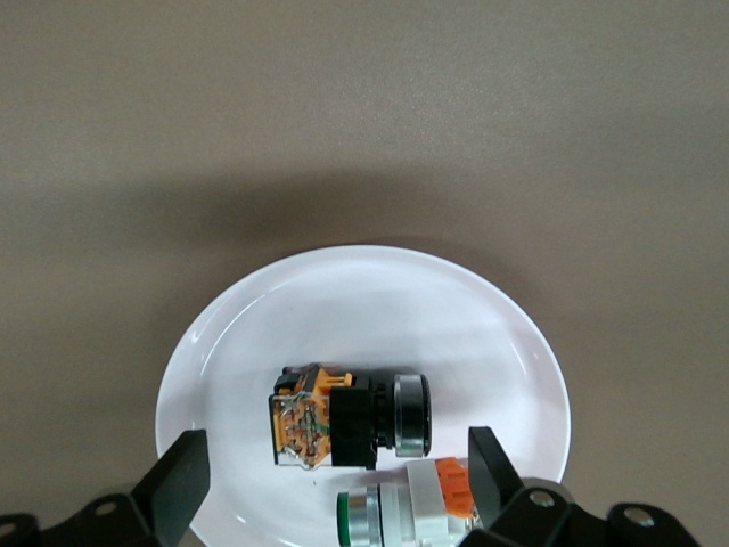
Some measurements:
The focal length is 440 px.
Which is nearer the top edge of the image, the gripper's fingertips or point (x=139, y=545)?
the gripper's fingertips

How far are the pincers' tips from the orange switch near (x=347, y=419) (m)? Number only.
0.017

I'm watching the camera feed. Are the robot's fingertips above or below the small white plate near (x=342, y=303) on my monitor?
below

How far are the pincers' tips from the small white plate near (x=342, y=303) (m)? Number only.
0.057

